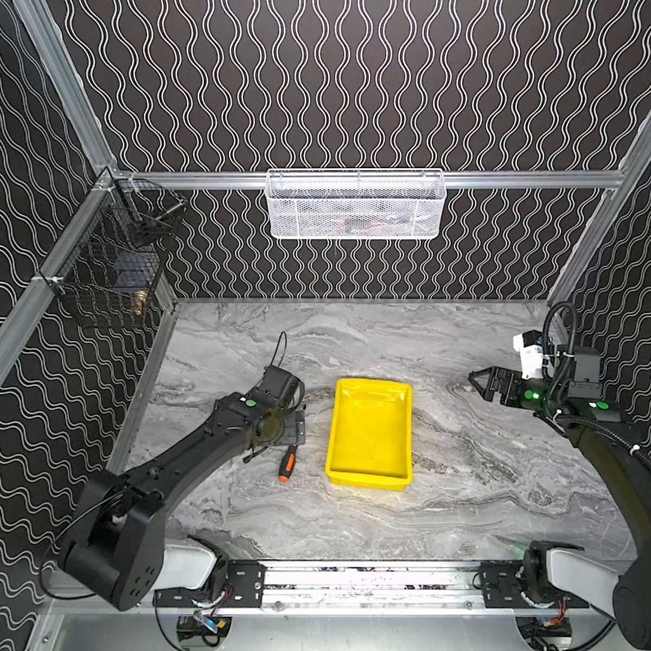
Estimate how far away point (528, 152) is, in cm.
92.2
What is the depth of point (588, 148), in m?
0.918
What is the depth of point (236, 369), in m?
1.090
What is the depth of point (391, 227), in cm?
91.7
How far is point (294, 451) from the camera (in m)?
0.914
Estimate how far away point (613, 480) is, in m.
0.511
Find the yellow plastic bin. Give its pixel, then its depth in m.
(369, 444), 0.932 m
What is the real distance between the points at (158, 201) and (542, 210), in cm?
97.5
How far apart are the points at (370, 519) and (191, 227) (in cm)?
85.5
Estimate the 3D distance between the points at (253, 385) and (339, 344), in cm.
26.0
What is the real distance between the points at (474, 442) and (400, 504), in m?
0.234
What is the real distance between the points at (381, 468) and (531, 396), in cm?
36.3
